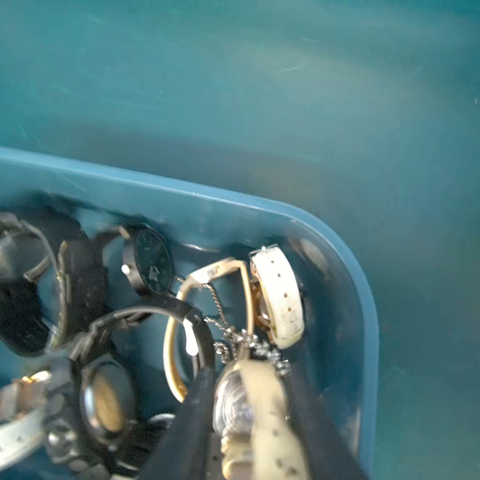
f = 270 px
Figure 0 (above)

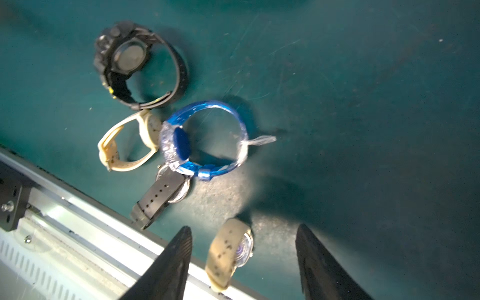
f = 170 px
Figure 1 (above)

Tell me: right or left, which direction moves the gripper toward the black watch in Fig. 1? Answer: left
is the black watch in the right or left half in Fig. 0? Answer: left
